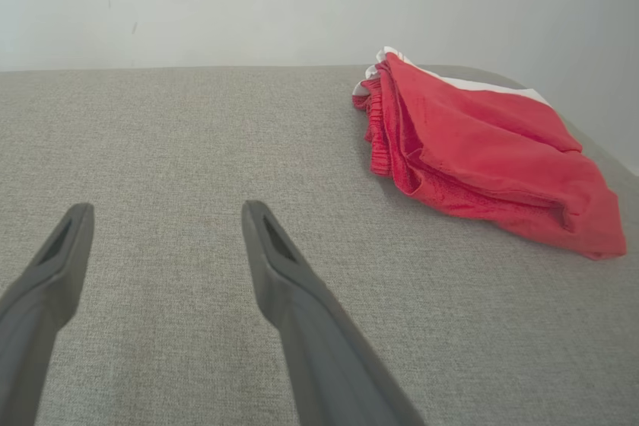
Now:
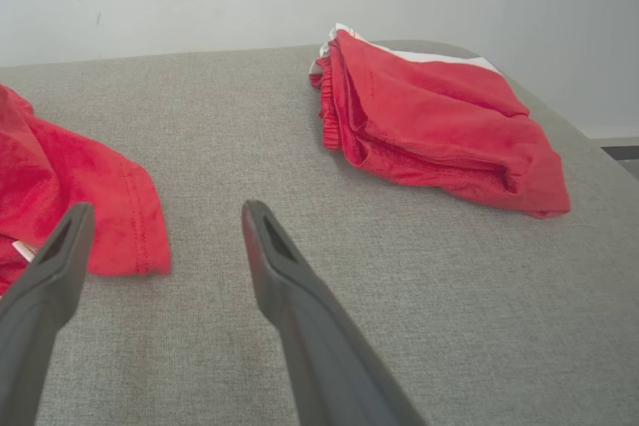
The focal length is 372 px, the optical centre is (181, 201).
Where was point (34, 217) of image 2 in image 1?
hidden
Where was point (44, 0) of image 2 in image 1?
[84, 7]
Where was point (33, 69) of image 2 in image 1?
[72, 75]
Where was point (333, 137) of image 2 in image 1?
[382, 162]
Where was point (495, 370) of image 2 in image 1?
[550, 417]
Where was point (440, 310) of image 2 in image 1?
[493, 351]
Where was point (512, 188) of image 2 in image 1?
[569, 227]
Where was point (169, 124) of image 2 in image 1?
[210, 138]
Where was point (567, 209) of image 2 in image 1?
[622, 252]
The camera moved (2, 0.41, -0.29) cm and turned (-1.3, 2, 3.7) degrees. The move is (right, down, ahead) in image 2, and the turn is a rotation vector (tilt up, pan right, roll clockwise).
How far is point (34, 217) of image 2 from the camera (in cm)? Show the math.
Same point in image 1: hidden, so can't triangulate
Estimated depth ≈ 20.2 cm
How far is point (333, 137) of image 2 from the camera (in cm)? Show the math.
Same point in image 1: (382, 162)
Lens distortion: small
With the camera's turn undone = (382, 162) rotated by (1.3, -2, -3.7) degrees = (363, 142)
Shift in x = 363 - 333 = 30 px
Pixels from centre = 363 - 181 = 182 px
Depth = (focal length · move right - pixels from centre · move ahead) / shift = (372 · 2 - 182 · (-0.29)) / 30 = (744 - (-52.78)) / 30 = 796.78 / 30 = 26.6 cm
